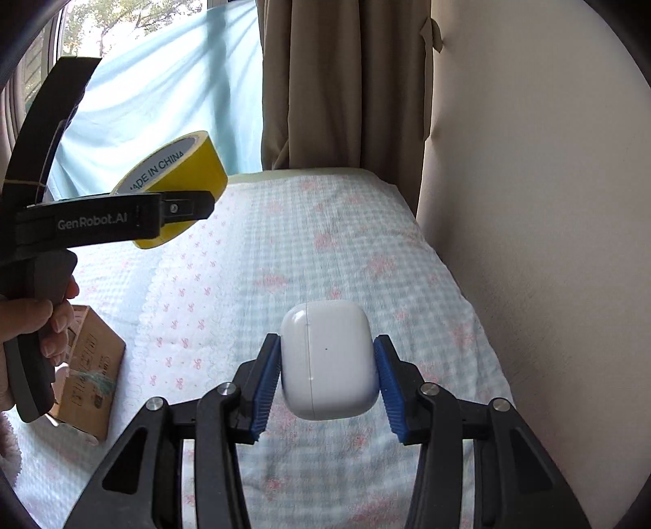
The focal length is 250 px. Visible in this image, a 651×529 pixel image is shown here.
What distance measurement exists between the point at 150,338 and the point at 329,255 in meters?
0.33

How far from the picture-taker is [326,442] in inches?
8.98

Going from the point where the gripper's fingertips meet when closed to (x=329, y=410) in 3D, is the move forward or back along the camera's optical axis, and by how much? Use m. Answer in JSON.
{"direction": "back", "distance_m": 0.029}

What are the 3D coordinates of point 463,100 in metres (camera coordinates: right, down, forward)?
(0.323, -0.416, 0.403)

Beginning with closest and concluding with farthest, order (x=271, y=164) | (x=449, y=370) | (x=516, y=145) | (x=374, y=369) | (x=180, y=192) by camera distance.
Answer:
1. (x=374, y=369)
2. (x=180, y=192)
3. (x=449, y=370)
4. (x=516, y=145)
5. (x=271, y=164)

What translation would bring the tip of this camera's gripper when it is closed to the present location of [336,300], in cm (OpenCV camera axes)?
(0.5, -2.5, 0.0)

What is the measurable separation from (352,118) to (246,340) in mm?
627

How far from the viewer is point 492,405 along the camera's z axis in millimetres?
61

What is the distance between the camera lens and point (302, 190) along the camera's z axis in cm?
55.5

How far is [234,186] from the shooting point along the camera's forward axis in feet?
1.91

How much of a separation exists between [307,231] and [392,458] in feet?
1.28

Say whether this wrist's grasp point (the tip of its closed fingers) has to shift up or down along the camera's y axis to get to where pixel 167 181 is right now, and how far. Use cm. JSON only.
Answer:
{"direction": "up", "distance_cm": 9.7}

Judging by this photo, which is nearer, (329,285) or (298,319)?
(298,319)

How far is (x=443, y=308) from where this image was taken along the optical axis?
1.138ft

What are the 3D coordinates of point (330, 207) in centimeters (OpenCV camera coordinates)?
(1.2, -14.9, 51.0)

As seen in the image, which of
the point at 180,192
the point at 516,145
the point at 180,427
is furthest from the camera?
the point at 516,145

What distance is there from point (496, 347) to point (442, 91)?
640mm

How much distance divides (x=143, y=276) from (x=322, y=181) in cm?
45.8

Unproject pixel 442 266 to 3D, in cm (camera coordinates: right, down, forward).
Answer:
(21.8, -2.2, 42.8)

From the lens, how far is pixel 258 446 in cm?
22.5

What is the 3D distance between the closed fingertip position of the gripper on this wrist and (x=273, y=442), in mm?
185

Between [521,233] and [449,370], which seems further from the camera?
[521,233]

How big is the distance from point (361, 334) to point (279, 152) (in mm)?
711

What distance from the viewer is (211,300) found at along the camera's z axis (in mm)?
358

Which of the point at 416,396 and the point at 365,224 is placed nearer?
the point at 416,396

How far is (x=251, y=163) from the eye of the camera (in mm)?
855

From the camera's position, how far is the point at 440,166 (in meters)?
0.58
